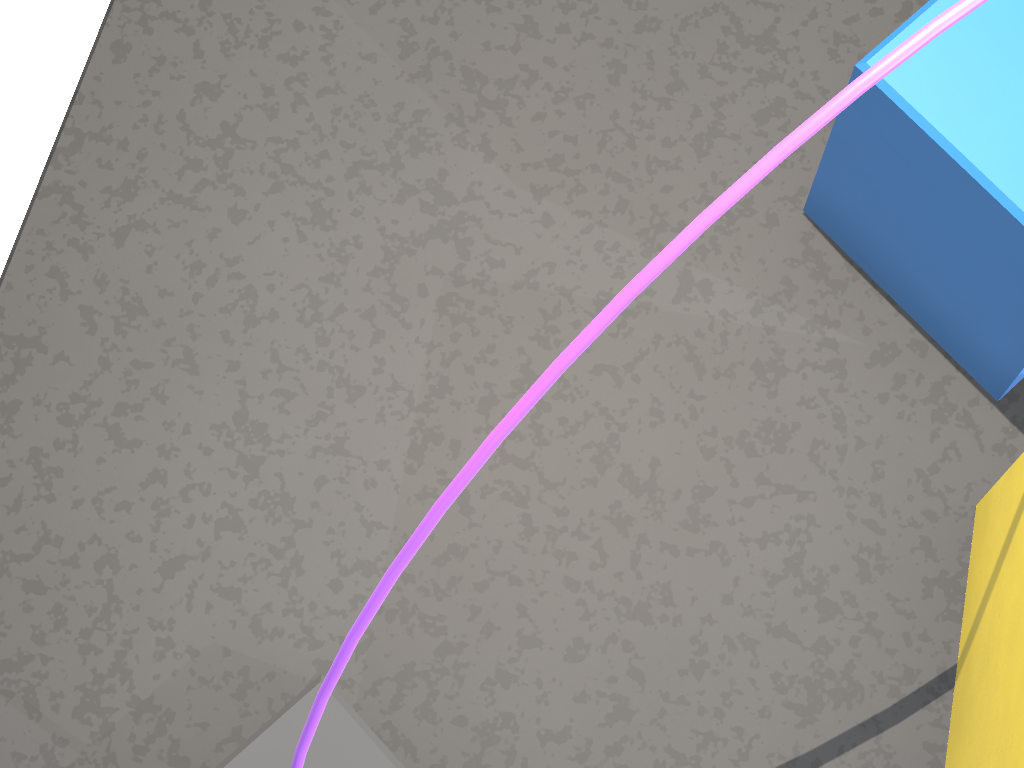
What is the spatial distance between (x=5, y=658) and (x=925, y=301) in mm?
308

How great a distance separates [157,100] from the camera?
702 mm

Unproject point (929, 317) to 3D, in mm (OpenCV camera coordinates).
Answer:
(133, -21, 665)

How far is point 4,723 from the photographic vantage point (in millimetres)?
640

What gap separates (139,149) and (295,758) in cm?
23.5

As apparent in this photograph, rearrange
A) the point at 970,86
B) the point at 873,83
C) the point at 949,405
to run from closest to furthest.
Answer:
1. the point at 873,83
2. the point at 970,86
3. the point at 949,405

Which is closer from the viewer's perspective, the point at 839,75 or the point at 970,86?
the point at 970,86

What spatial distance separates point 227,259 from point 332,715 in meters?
0.161

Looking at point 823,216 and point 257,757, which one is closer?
point 257,757

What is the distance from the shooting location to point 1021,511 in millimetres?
588

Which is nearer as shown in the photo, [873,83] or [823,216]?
[873,83]

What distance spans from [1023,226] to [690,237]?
0.176 meters

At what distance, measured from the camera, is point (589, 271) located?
68.4 centimetres

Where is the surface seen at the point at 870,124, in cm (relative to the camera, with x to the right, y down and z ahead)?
(10.3, -7.5, 60.2)

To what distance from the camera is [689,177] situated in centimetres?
69.4

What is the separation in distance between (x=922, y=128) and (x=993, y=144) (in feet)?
0.065

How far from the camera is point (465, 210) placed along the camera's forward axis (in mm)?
690

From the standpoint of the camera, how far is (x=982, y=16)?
586mm

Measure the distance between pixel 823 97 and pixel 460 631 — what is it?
218 mm

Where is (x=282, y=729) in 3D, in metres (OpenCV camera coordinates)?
(-0.067, 0.101, 0.613)

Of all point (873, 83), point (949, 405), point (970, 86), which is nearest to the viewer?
point (873, 83)

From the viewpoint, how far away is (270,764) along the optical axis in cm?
61.0

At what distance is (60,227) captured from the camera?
68.8 cm
